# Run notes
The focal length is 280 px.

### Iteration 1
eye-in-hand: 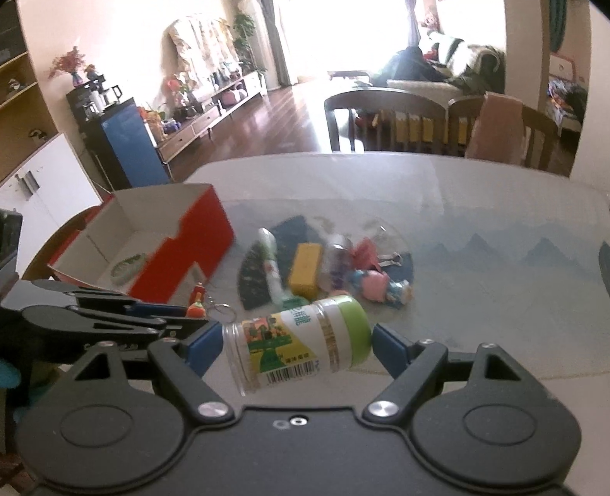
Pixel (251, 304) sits 0.346 m from the camera.
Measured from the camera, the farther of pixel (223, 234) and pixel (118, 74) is pixel (118, 74).
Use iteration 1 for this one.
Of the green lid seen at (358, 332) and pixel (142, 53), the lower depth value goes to the green lid seen at (358, 332).
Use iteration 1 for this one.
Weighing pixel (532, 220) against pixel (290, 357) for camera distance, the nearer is pixel (290, 357).

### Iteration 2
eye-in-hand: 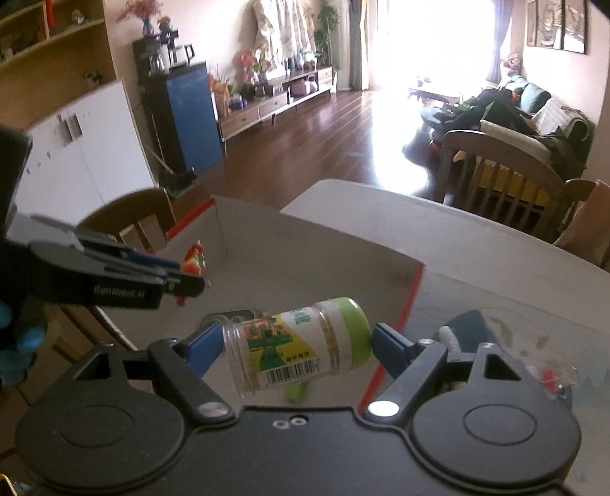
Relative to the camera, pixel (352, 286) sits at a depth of 0.346 m.
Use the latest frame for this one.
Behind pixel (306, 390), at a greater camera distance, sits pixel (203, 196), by 1.891 m.
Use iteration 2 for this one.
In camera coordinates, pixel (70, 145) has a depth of 1.157 m.
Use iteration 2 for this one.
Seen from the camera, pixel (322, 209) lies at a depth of 0.509 m.
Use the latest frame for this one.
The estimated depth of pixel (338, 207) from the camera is 0.510 m.
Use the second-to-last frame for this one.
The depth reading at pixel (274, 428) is 0.049 m.
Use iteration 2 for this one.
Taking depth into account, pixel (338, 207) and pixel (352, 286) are 0.203 m apart.
